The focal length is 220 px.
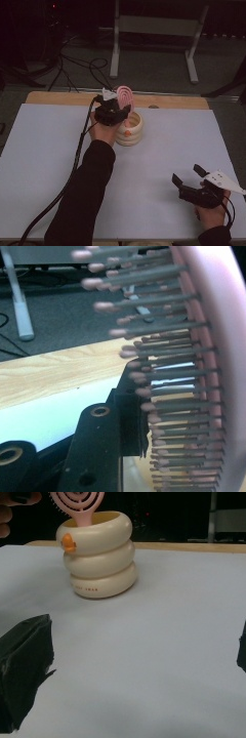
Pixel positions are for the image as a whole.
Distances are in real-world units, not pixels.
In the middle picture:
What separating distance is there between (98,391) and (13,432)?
92mm

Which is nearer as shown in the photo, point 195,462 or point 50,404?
point 195,462

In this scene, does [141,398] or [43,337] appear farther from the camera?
[43,337]

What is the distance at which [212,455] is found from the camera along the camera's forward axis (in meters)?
0.07

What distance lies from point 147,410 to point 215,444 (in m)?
0.03

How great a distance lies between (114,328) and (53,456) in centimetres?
139.6

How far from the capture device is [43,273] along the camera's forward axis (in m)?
1.86

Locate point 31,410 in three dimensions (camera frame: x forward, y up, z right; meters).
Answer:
(0.254, -0.044, -0.095)

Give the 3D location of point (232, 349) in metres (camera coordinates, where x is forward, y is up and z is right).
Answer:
(0.053, 0.005, 0.028)

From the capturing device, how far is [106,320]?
4.867 ft

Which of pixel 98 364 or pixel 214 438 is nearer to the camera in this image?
pixel 214 438

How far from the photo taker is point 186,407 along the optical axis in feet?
0.23

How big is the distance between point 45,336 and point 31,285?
60.8cm

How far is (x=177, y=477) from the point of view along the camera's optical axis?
0.08 metres

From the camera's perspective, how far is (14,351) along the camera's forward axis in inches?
48.42

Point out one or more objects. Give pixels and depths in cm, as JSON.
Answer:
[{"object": "brush", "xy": [229, 373], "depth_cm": 5.6}]

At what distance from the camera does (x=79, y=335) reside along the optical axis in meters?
1.36

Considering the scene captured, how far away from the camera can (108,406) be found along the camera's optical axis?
78mm
